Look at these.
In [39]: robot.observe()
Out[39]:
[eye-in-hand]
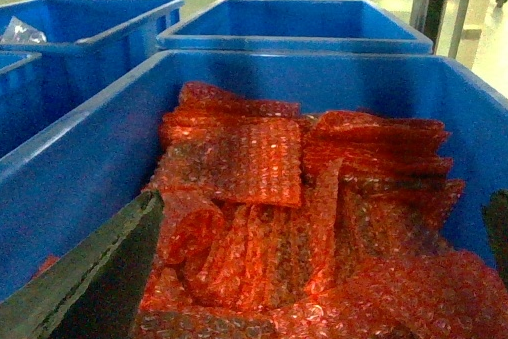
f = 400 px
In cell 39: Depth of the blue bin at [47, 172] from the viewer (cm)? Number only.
24.9

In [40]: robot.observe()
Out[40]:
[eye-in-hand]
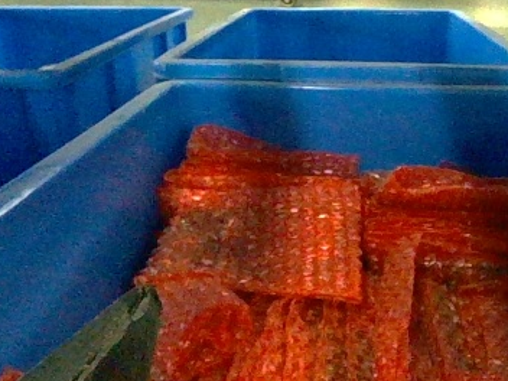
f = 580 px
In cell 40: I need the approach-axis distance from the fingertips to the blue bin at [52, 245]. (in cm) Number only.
15.6

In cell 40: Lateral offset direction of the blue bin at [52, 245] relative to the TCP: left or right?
left

